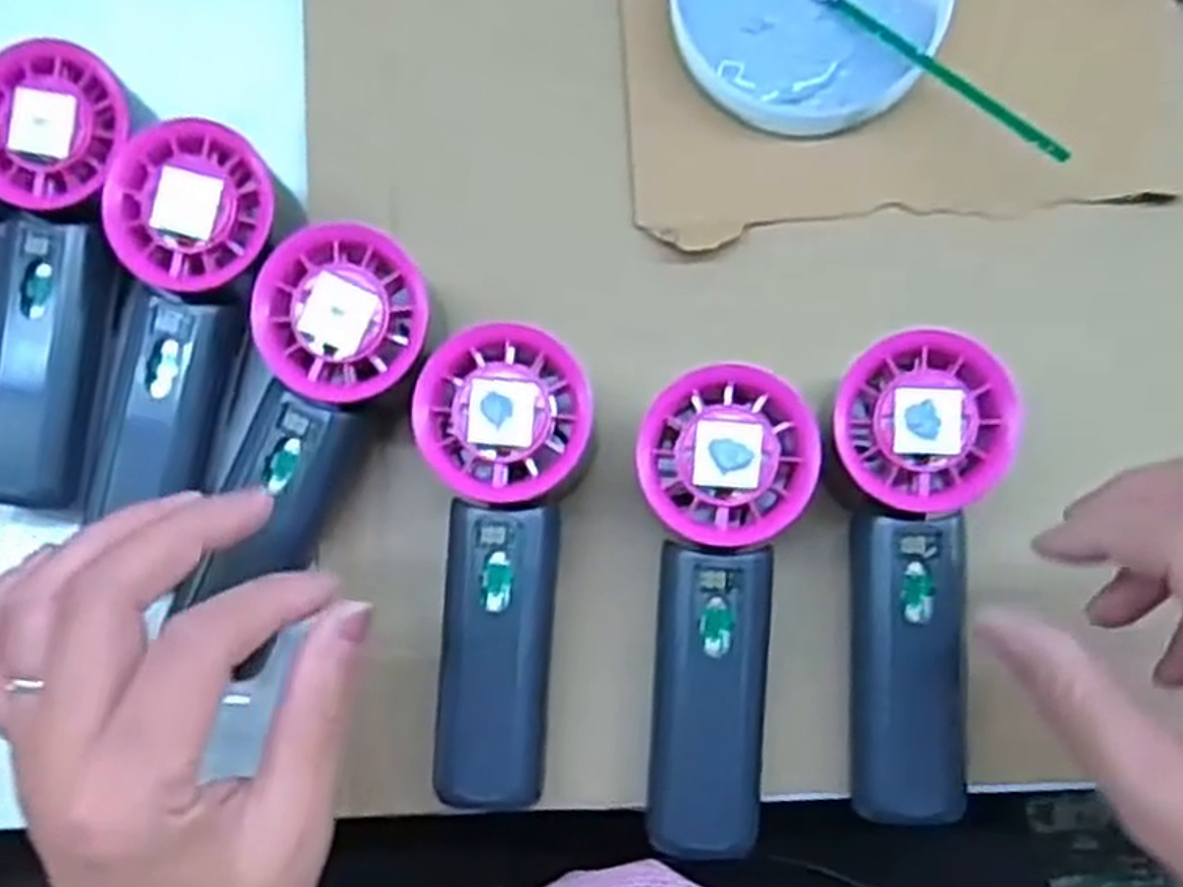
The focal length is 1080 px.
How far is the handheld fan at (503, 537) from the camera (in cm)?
36.5
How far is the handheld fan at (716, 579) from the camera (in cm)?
36.0
